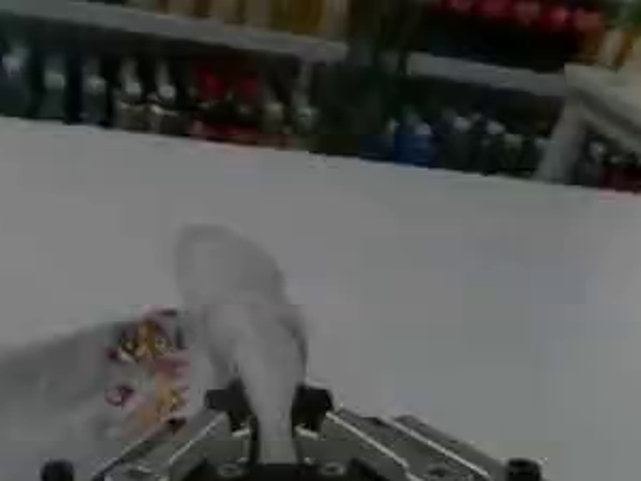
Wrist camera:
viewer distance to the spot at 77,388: 32.0 centimetres
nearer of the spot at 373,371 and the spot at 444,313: The spot at 373,371
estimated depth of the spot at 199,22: 127.0 centimetres
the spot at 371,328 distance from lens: 43.0 centimetres
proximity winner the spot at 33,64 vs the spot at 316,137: The spot at 33,64
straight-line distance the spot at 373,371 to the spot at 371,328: 4.0 centimetres
